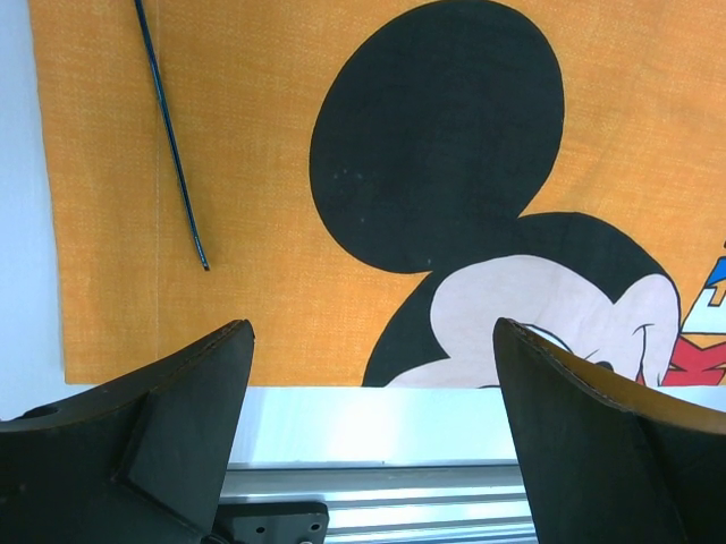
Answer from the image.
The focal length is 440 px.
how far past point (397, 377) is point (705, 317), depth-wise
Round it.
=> About 5 centimetres.
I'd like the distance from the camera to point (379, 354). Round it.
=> Roughly 28 centimetres from the viewpoint.
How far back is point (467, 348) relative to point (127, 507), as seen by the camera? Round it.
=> By about 22 centimetres.
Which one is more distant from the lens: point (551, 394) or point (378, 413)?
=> Point (378, 413), by depth.
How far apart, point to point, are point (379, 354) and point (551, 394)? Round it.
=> Around 19 centimetres.
